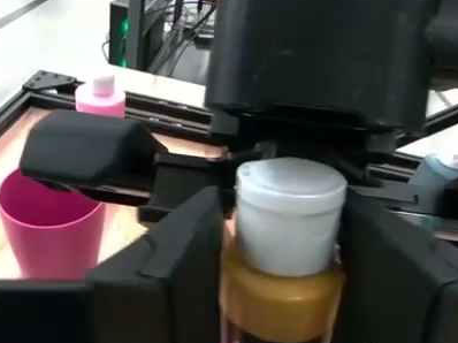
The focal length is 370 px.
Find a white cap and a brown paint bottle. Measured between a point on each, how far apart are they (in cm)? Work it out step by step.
White cap: at (291, 189), depth ≈ 8.8 cm
Brown paint bottle: at (281, 271), depth ≈ 9.1 cm
Gap in the image plane ≈ 2.0 cm
Depth gap = 9.1 - 8.8 = 0.3 cm
Straight-line distance = √(gap in the image plane² + depth gap²) = √(2.0² + 0.3²) = 2.0 cm
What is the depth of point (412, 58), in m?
0.078
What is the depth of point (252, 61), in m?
0.080
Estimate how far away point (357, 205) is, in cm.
9.2
